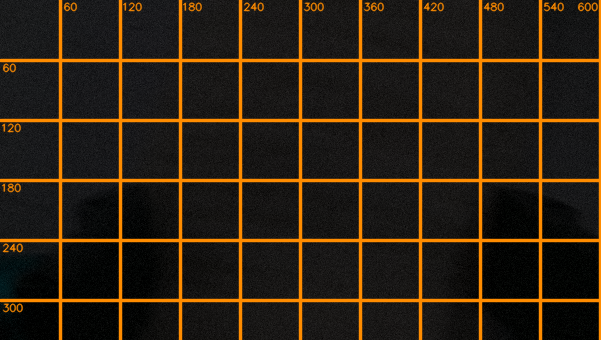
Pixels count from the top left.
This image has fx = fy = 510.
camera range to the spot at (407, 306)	89 mm
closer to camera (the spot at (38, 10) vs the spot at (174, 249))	the spot at (174, 249)
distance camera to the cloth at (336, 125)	96 mm
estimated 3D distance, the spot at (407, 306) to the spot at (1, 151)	92 mm
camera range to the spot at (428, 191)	95 mm
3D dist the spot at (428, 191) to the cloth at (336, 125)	21 mm
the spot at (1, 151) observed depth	110 mm
